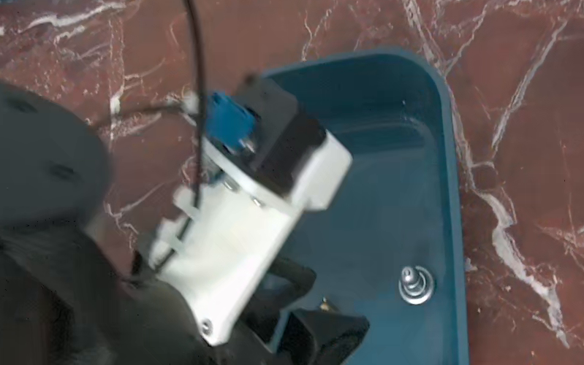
Find the distance between point x=75, y=300 and the camera. Reply in plain English.

Depth: 5.2 in.

Where along the depth axis is point x=370, y=234, counting from the camera? Reply in plain English.

That's 14.1 in.

How much distance lies between point x=407, y=296 and point x=170, y=11, point to point? Reply in plain English.

Looks like 14.4 in.

For point x=170, y=11 and point x=407, y=296, how much farther from the camera is the first? Reply in plain English.

Close to 8.4 in.

In this photo, does point x=288, y=328 lie less than 3.7 in from the point the shot was taken from?

No

Which is at less depth: point x=12, y=199 or point x=506, y=238? Reply in plain English.

That's point x=12, y=199.

Length of the straight line joining point x=12, y=199 and point x=75, y=300? Reply in plain English.

Best guess: 1.1 in.

